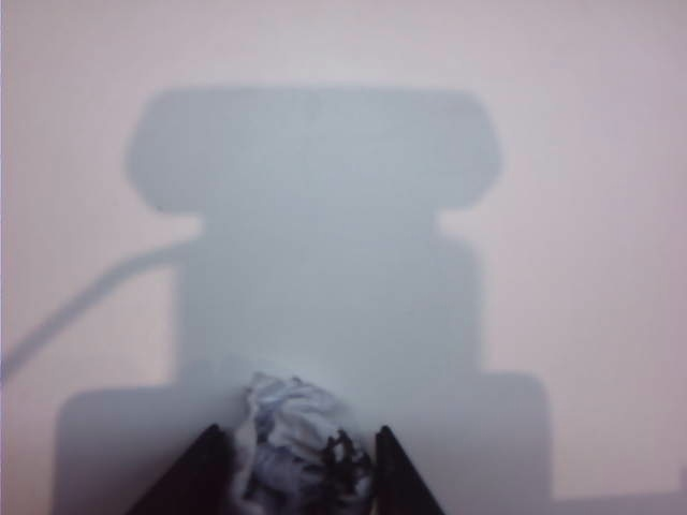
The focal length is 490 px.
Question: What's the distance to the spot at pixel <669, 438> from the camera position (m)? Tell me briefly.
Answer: It's about 0.126 meters away.

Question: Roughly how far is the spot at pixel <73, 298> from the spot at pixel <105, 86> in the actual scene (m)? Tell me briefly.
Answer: 0.049 meters

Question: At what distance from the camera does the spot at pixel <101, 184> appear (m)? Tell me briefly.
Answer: That's 0.112 meters.

